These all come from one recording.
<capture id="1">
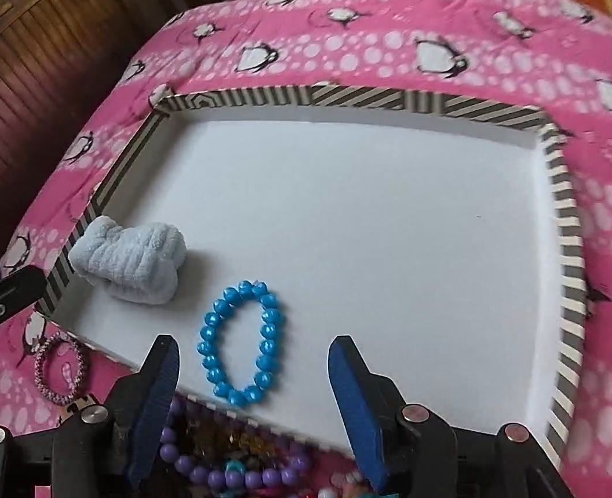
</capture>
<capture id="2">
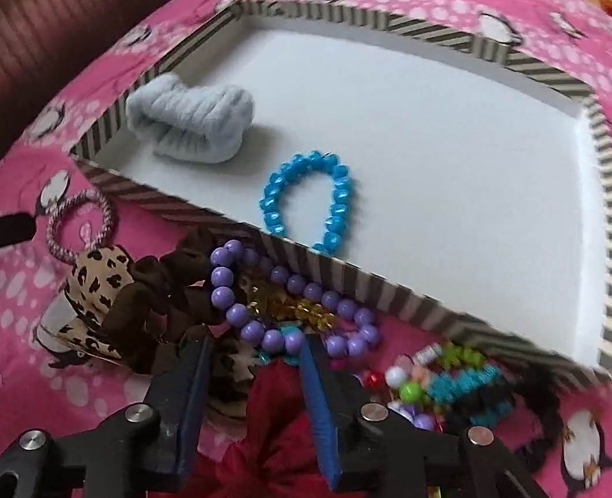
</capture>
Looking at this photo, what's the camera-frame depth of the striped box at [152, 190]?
17 cm
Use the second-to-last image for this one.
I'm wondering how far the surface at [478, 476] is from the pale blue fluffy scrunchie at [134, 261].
20 cm
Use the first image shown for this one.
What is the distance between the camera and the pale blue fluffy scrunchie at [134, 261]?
20 cm
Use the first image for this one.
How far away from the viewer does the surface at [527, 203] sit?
21 cm
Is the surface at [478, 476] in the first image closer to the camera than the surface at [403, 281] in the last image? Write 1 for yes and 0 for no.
1
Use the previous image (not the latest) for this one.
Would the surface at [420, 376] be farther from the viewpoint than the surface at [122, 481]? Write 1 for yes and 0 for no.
1
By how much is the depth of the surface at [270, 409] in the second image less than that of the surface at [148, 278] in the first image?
7 cm
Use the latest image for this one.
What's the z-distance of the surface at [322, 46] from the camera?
28 cm
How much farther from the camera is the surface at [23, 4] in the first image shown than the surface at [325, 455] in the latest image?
24 cm
